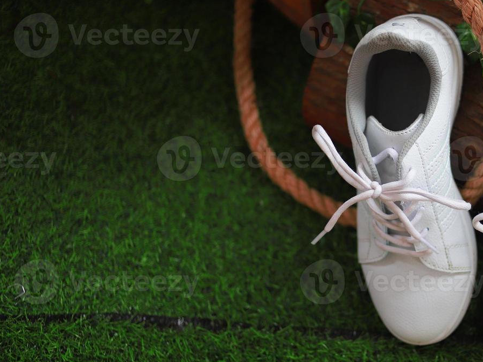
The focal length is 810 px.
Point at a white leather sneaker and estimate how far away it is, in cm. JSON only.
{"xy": [408, 176], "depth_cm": 63.2}
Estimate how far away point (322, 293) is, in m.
0.735
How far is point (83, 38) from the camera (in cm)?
80.8
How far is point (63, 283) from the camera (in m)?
0.738
